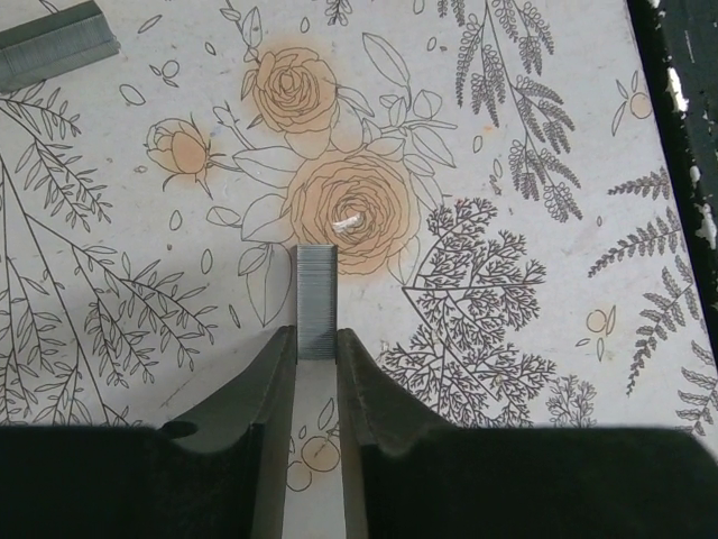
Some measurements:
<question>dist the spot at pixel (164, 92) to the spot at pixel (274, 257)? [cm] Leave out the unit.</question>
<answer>6.0</answer>
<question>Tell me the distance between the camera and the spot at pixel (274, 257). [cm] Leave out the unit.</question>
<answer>14.9</answer>
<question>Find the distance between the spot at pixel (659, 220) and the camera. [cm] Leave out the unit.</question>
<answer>17.0</answer>
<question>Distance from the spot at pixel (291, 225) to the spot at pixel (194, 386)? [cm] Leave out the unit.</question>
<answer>5.9</answer>
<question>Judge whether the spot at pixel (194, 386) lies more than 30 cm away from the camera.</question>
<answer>No</answer>
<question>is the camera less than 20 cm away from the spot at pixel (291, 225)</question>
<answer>Yes</answer>
